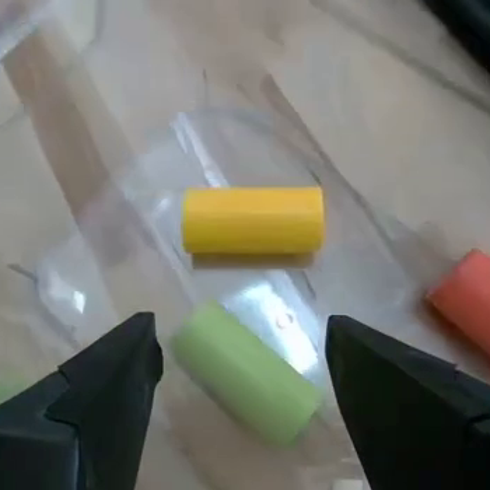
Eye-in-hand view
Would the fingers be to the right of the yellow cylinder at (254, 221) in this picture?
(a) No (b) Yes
(a) No
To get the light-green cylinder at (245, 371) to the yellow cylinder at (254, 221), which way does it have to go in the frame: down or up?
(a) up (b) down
(a) up
